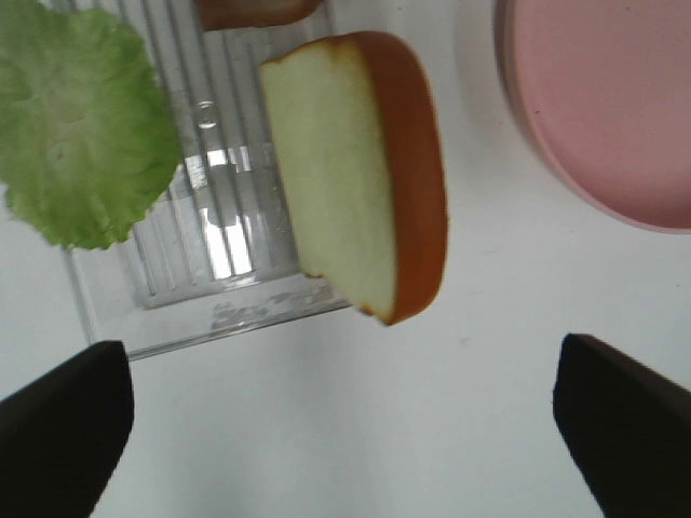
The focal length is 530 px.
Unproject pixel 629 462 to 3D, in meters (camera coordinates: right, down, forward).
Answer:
(0.051, 0.040, 0.095)

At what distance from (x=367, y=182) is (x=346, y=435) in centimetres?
19.7

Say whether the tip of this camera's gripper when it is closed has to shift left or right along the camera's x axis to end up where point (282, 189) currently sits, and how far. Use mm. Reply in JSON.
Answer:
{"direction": "left", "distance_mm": 33}

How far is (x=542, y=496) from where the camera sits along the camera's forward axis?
339mm

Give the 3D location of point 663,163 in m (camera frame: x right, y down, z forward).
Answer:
(0.178, -0.040, 0.300)

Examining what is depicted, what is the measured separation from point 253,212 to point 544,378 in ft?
0.66

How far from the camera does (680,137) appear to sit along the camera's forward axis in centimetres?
29.9

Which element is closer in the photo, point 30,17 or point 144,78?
point 30,17

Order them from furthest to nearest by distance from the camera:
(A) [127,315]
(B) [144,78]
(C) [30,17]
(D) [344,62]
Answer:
(A) [127,315] → (B) [144,78] → (C) [30,17] → (D) [344,62]

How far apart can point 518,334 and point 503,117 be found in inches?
4.98

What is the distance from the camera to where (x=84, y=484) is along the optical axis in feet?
0.33

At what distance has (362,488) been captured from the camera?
1.059ft

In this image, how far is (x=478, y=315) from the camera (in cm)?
31.1

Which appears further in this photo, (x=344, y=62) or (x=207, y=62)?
(x=207, y=62)

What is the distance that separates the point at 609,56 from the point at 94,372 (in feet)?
0.95

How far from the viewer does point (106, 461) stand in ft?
0.35

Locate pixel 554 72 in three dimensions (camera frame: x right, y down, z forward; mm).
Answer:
(111, -85, 282)

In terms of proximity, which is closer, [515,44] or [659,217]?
[515,44]

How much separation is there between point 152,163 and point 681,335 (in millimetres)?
324

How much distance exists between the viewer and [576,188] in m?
0.27

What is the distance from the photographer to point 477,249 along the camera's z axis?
30.4 cm

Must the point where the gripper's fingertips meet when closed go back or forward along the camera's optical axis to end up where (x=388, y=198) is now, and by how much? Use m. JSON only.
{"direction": "forward", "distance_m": 0.040}

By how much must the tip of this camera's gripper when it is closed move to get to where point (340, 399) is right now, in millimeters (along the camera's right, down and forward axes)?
(-2, 64, 190)

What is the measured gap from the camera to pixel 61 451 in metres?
0.09

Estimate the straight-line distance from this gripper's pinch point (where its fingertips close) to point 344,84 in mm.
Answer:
96

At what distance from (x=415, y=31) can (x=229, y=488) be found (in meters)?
0.28

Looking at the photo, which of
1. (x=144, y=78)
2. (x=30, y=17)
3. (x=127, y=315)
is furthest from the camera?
(x=127, y=315)
